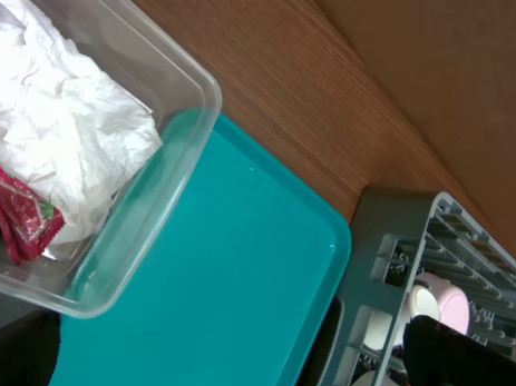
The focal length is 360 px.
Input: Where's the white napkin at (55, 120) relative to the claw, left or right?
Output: left
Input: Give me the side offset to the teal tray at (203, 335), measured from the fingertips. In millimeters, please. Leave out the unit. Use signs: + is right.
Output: -33
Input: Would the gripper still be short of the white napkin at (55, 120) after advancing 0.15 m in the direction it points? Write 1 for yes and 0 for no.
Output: 1
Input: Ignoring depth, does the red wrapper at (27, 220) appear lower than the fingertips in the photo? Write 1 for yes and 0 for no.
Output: 0
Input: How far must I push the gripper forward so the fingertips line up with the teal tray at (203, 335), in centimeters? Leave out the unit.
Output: 22
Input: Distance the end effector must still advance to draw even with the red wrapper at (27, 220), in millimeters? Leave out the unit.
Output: 152
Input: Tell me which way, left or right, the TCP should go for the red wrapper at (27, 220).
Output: left
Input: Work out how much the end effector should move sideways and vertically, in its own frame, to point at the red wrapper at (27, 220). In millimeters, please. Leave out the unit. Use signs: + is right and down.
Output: (-146, 53)
